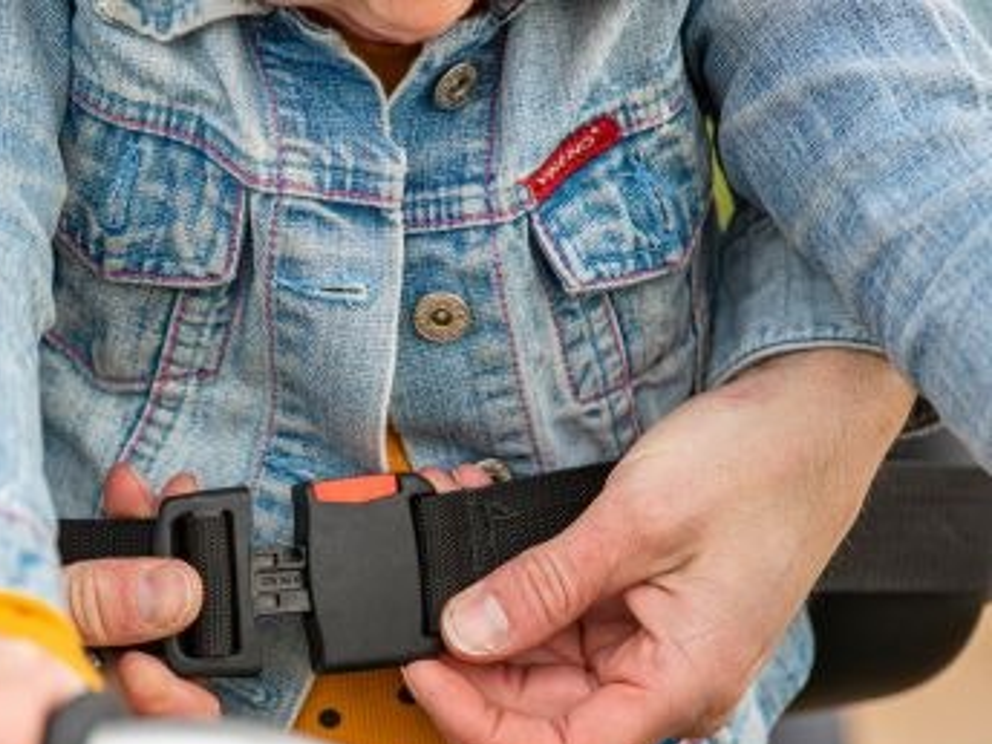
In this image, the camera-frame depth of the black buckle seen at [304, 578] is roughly 1.2 m.
